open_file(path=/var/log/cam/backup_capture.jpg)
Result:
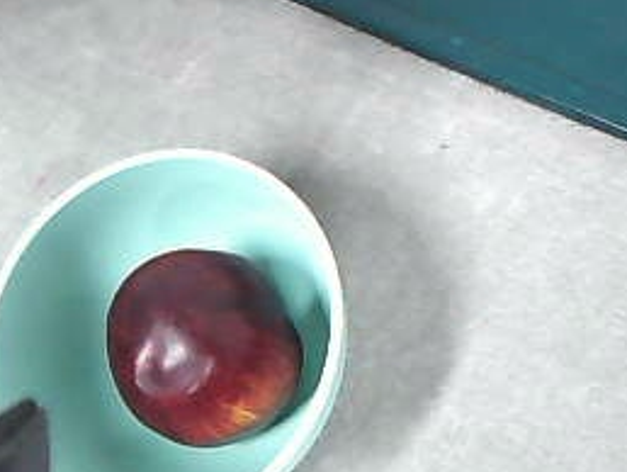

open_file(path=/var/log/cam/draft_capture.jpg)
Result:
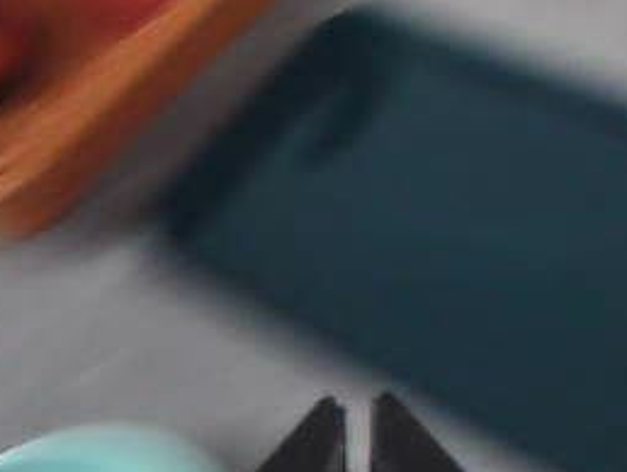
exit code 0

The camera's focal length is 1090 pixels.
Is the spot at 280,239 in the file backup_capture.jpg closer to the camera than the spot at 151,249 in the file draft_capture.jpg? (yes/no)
Yes

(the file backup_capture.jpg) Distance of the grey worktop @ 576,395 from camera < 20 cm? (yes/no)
No

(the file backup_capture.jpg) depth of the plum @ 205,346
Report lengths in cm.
Around 33.2 cm

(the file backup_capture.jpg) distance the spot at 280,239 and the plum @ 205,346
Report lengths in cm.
Around 5.6 cm

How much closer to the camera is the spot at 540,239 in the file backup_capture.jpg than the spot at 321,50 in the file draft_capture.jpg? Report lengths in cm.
13.7 cm

